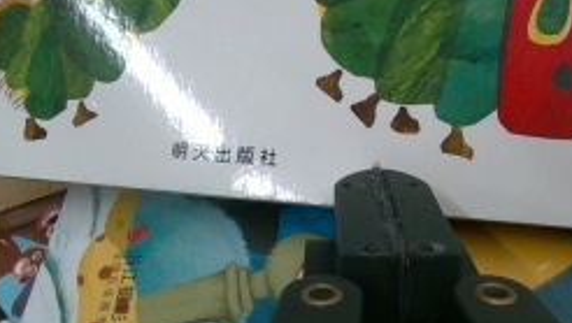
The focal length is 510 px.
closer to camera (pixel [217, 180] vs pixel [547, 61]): pixel [547, 61]
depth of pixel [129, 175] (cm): 12.3
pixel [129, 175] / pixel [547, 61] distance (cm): 9.4
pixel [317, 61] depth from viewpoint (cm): 10.1
